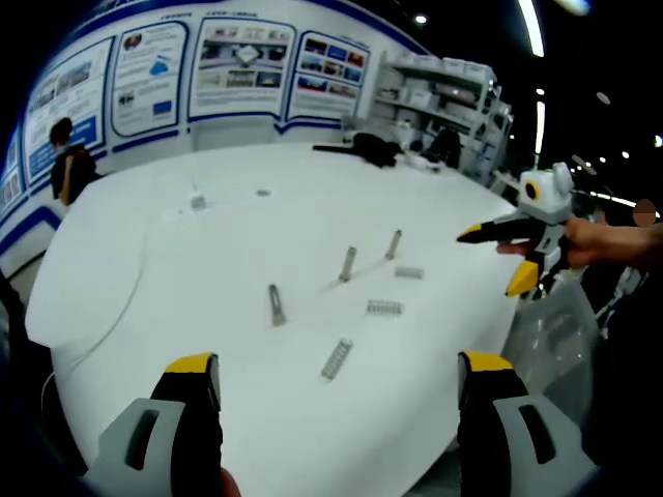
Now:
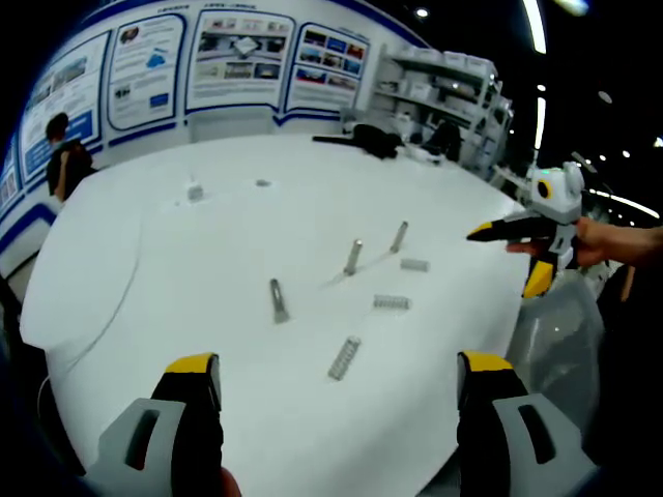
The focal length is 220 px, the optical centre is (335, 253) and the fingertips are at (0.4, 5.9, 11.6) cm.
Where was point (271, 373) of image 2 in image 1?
[268, 372]
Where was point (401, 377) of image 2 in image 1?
[393, 378]
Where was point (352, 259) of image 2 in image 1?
[347, 265]
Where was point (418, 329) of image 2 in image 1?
[412, 333]
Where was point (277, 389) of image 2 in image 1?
[273, 388]
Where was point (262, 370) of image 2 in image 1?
[259, 369]
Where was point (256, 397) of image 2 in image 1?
[253, 395]
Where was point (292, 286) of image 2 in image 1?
[290, 291]
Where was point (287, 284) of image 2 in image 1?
[285, 289]
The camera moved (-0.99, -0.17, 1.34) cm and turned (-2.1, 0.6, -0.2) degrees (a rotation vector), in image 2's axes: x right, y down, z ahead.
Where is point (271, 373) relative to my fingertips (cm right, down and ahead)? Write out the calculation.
Same point in image 1: (268, 372)
Lens distortion: too large to triangulate
Depth ≈ 19.0 cm
Right of the camera ≈ -6.3 cm
Down from the camera ≈ 12.0 cm
Offset = (right, down, depth) - fingertips = (-6.3, 12.0, 19.0) - (0.4, 5.9, 11.6) = (-6.7, 6.1, 7.4) cm
Is that point where the fingertips would close? no
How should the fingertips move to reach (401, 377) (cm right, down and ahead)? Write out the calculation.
Same point in image 1: (393, 378)
Lens distortion: too large to triangulate
Depth ≈ 20.9 cm
Right of the camera ≈ 7.3 cm
Down from the camera ≈ 13.8 cm
Offset = (right, down, depth) - fingertips = (7.3, 13.8, 20.9) - (0.4, 5.9, 11.6) = (6.9, 7.9, 9.3) cm
Is that point where the fingertips would close? no
